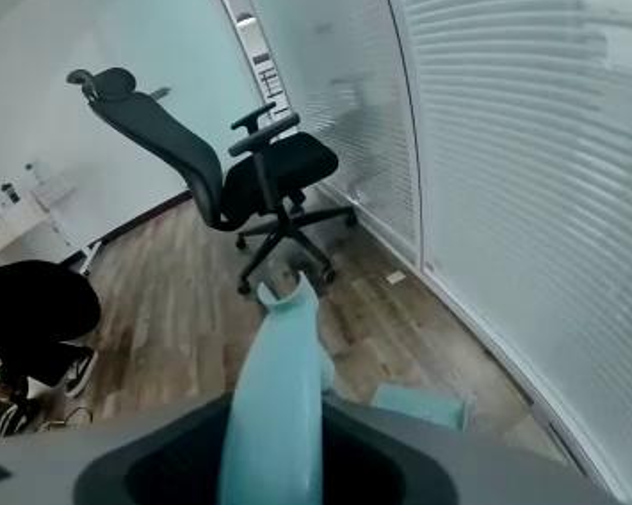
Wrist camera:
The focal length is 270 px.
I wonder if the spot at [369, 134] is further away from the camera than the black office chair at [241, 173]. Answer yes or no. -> no
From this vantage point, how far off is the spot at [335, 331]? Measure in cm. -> about 92.0 cm
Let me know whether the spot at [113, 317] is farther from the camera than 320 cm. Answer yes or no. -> no
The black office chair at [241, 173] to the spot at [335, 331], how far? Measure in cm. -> about 78.9 cm
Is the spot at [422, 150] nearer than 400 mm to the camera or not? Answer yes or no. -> no
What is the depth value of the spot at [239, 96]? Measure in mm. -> about 2176 mm
